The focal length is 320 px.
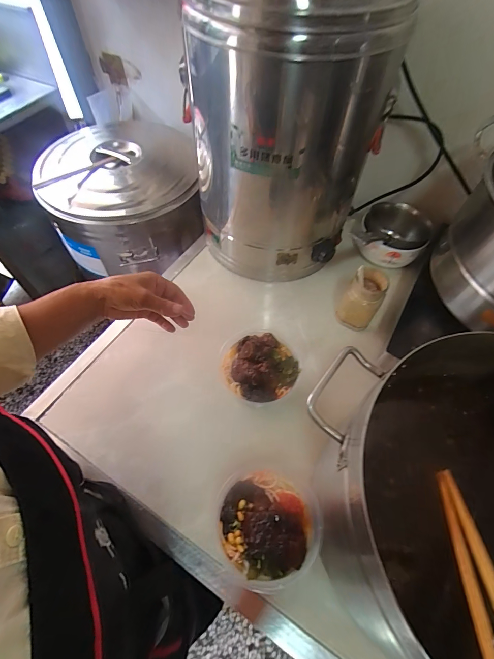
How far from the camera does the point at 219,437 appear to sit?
0.549 meters

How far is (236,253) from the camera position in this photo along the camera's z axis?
2.172ft

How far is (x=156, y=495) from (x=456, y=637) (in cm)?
38.8

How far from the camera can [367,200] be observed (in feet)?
2.373

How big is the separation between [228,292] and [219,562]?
0.480 m

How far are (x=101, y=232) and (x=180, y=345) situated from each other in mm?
323

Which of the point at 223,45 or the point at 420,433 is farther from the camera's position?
the point at 420,433

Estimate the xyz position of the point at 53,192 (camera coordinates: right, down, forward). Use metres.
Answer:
(-0.410, -0.288, 0.673)

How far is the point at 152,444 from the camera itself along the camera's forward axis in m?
0.531

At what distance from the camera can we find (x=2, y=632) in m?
0.159

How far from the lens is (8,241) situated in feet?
3.836

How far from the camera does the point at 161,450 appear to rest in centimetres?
52.7

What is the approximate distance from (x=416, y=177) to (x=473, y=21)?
0.860 feet

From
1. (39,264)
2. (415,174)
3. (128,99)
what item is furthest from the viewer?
(39,264)

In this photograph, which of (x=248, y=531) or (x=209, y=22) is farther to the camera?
(x=248, y=531)

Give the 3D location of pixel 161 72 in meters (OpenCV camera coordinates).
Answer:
(-0.201, -0.605, 0.752)

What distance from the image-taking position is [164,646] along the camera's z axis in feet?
1.380

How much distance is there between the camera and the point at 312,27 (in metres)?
0.325

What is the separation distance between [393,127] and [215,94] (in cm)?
40.7

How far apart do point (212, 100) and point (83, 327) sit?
35.7 cm

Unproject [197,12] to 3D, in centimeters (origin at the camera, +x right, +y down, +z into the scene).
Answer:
(-5.4, -35.0, 35.2)

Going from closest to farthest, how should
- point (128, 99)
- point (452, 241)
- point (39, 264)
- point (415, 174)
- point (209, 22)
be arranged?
1. point (209, 22)
2. point (452, 241)
3. point (415, 174)
4. point (128, 99)
5. point (39, 264)

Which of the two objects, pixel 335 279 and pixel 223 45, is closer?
pixel 223 45
